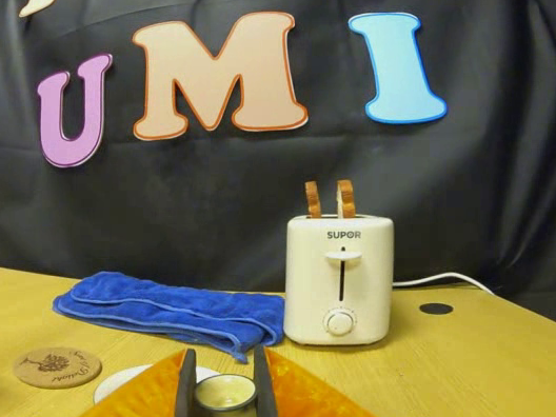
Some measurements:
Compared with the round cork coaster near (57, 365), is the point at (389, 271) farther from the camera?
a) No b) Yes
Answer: b) Yes
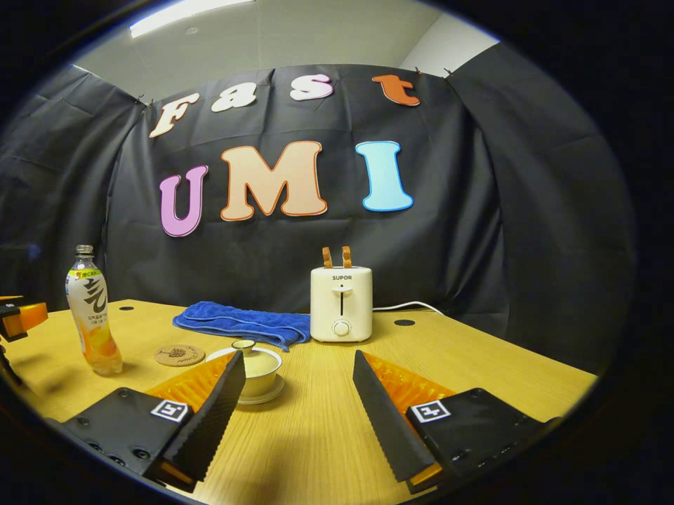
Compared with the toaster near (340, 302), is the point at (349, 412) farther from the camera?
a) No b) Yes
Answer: a) No
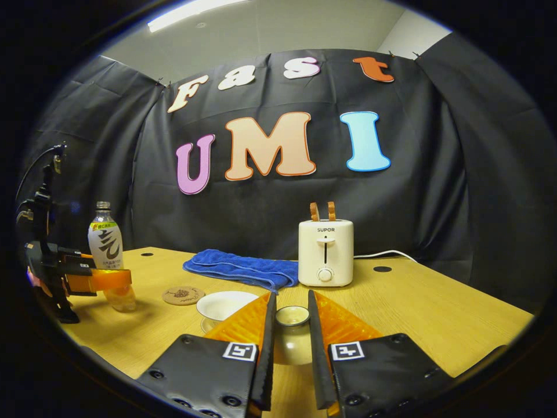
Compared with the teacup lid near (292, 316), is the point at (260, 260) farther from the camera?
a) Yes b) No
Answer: a) Yes
